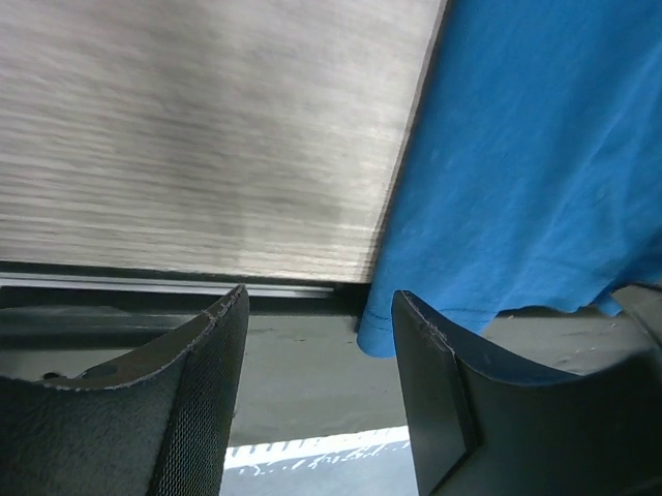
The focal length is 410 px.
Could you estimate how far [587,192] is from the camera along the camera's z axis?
205 mm

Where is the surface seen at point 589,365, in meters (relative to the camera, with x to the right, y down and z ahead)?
(0.218, 0.098, 0.341)

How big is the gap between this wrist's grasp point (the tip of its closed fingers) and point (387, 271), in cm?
4.5

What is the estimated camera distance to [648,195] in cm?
21.9

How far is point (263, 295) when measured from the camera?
0.593ft

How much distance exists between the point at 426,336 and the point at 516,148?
107mm

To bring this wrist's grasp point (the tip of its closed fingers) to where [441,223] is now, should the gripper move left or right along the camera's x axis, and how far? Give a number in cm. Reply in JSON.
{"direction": "right", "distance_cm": 5.1}

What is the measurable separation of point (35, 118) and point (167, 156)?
0.114 ft

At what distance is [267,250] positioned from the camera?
162 mm

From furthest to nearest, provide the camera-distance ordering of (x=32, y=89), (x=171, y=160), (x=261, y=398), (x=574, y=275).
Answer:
1. (x=574, y=275)
2. (x=261, y=398)
3. (x=171, y=160)
4. (x=32, y=89)

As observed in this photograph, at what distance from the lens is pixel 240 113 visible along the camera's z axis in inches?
5.02

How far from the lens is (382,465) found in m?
0.324

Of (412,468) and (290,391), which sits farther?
(412,468)

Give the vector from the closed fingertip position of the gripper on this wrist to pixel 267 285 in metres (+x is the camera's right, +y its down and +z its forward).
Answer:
(-0.025, -0.003, 0.028)

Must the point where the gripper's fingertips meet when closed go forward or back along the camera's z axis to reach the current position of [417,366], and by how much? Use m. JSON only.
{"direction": "back", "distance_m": 0.039}

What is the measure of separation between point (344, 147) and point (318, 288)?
0.234 feet

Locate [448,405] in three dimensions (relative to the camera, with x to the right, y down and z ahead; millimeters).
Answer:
(24, 33, 85)

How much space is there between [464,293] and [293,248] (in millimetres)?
101

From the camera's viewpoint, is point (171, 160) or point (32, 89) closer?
point (32, 89)

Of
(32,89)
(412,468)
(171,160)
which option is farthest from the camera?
(412,468)

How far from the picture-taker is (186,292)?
0.164 metres

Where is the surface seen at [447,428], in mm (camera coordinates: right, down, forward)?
(25, 38, 86)

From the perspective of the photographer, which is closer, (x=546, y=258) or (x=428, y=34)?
(x=428, y=34)

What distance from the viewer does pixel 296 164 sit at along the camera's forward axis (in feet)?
0.474

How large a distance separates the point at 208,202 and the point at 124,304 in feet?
0.179

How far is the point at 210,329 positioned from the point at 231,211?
0.055m

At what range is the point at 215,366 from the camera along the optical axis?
0.341 ft
